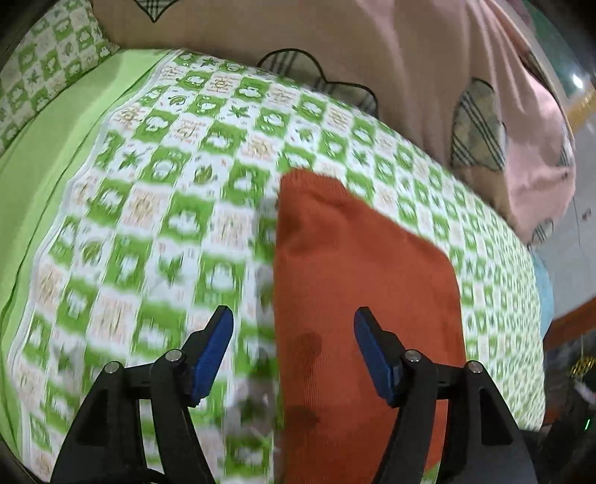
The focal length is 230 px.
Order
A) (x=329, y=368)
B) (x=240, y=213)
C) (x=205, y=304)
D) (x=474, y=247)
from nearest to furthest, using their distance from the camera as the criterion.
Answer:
1. (x=329, y=368)
2. (x=205, y=304)
3. (x=240, y=213)
4. (x=474, y=247)

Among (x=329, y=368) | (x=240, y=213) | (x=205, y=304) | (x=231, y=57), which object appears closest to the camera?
(x=329, y=368)

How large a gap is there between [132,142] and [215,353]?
0.212 m

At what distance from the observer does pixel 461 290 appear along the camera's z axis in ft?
0.928

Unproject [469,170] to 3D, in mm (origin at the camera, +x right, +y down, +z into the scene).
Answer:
(361, -163, 348)

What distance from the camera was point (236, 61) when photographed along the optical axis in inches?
9.53

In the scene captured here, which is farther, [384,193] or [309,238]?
[384,193]

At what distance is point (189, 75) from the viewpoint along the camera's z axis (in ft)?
0.689

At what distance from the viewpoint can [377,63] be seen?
0.220m

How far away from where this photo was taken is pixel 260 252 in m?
0.189

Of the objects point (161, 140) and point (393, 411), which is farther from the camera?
point (161, 140)

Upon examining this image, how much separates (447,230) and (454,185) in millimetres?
119

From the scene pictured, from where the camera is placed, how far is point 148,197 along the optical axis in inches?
6.43

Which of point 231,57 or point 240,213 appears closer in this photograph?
point 240,213

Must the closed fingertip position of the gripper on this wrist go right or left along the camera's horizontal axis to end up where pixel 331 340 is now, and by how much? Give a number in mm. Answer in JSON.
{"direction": "right", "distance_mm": 26}

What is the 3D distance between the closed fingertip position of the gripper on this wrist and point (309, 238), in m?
0.064

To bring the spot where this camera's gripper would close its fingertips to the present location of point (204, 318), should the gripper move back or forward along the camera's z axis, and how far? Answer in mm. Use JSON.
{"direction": "forward", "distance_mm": 24}

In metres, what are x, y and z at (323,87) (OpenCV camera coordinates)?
(0.044, -0.238, 0.274)

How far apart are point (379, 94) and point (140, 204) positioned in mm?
337

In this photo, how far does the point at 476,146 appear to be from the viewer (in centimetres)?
30.1

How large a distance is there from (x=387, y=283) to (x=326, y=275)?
6.3 cm

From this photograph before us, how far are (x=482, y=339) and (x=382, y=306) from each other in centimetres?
26.1

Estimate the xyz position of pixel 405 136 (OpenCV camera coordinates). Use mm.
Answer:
(188, -192, 320)

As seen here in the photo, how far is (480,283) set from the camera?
298 millimetres

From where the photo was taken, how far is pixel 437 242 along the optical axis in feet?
0.934

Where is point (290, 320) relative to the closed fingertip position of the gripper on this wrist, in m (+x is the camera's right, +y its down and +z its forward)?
(-0.002, 0.012, 0.017)

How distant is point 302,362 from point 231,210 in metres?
0.132
